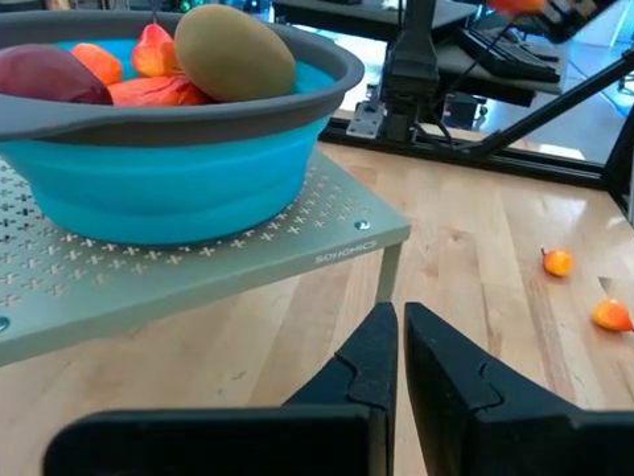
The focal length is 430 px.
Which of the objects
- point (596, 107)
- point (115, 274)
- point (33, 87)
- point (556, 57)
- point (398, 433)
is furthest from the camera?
point (596, 107)

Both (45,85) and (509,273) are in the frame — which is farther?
(509,273)

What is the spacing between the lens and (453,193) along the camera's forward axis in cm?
61.2

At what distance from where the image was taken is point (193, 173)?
16.8cm

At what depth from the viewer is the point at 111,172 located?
160 millimetres

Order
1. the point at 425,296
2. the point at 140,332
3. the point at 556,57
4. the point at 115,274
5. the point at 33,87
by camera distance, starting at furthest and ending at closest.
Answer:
1. the point at 556,57
2. the point at 425,296
3. the point at 140,332
4. the point at 115,274
5. the point at 33,87

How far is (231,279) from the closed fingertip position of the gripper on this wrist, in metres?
0.11

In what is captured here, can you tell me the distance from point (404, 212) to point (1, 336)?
463 millimetres

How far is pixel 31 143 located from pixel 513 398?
163 millimetres

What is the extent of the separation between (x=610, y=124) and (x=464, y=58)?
2.94m

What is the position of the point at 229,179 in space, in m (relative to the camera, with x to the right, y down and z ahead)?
(-0.035, -0.024, 0.180)

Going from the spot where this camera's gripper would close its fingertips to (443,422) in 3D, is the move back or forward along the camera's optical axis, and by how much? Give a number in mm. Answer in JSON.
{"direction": "back", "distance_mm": 37}

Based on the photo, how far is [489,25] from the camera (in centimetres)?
122.8

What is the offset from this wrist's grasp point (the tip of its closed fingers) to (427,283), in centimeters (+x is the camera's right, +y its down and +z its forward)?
(9.6, 2.8, 33.3)

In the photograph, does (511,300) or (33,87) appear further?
(511,300)

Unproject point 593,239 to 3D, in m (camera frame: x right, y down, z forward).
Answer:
(0.366, 0.002, 0.532)

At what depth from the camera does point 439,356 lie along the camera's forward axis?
74 millimetres

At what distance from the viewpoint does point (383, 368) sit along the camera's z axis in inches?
2.75

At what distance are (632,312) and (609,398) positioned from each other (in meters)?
0.14

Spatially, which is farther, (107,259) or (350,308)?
(350,308)

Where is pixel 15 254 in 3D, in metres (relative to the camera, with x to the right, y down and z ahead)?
(-0.135, 0.008, 0.205)

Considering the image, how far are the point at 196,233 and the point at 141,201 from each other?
0.03 metres

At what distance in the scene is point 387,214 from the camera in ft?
0.85

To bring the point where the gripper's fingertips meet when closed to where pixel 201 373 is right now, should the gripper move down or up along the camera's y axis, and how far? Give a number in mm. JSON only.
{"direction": "down", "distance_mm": 84}

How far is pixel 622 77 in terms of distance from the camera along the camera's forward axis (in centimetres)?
57.4

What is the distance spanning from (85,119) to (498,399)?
0.13 meters

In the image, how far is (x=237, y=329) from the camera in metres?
0.38
